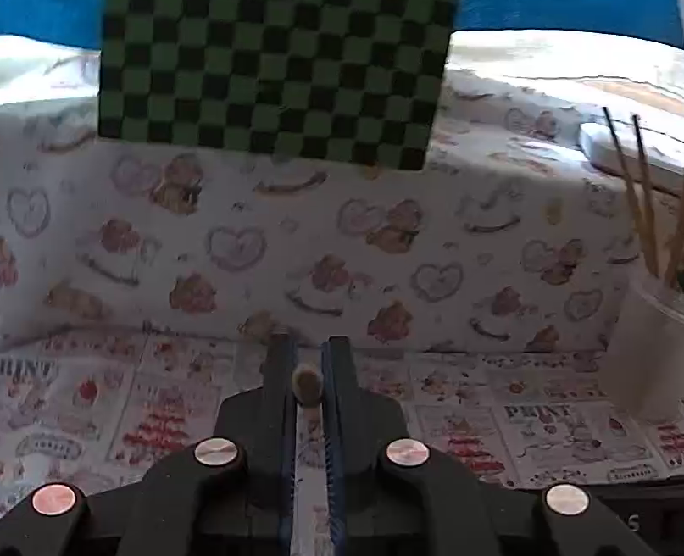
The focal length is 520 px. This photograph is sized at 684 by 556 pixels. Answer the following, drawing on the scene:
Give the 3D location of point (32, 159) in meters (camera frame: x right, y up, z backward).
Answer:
(-0.178, 0.065, -0.257)

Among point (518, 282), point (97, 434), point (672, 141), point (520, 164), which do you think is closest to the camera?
point (97, 434)

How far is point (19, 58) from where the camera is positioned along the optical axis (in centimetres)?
26.6

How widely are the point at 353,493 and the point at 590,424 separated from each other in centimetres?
31.9

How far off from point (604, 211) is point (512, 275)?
8.2 centimetres

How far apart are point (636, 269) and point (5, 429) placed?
1.377ft

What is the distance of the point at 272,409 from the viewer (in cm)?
9.0

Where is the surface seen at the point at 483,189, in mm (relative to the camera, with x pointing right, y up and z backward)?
(88, 53, -310)

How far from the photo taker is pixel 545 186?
31.6 centimetres

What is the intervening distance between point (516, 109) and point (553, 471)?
28.2cm

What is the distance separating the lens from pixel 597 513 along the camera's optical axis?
6.2cm

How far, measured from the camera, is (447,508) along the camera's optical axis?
6.6 cm

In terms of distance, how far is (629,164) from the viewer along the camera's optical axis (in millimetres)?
344

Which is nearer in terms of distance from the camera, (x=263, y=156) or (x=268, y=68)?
(x=268, y=68)

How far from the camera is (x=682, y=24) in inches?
13.05

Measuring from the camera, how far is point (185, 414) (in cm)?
28.1

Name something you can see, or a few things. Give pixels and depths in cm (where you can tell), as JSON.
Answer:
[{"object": "bear-print cloth", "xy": [136, 227], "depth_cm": 28.8}, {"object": "green checkerboard", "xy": [280, 32], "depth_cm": 22.2}, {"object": "single chopstick", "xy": [305, 384]}]

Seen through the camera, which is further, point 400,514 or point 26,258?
point 26,258
